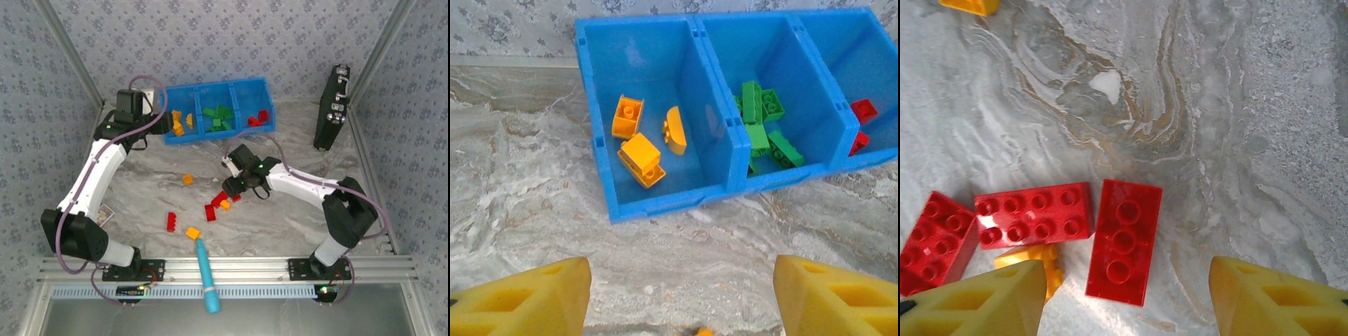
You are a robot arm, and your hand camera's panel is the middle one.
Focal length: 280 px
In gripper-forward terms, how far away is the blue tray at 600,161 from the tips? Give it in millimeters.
173
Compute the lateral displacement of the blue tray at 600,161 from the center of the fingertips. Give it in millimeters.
left by 77
